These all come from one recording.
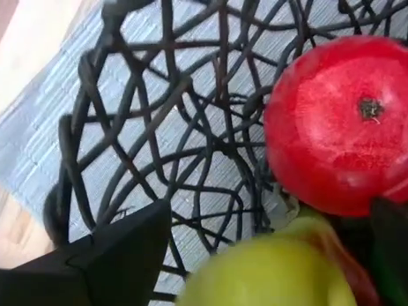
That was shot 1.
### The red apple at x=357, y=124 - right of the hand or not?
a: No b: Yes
b

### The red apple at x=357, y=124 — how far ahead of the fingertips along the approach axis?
5mm

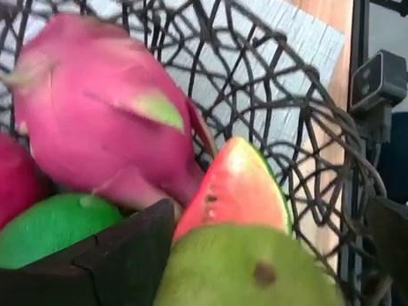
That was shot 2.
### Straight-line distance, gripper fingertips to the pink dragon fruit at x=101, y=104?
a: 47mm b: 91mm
b

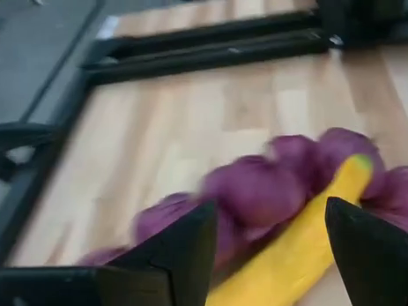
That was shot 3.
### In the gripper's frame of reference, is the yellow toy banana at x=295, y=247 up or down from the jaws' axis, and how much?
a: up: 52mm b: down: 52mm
b

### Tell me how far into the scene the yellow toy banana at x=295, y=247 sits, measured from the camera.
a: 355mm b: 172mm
b

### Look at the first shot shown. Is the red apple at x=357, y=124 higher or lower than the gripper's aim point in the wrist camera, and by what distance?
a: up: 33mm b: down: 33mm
a

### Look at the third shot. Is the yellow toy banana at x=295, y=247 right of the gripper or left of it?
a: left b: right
b

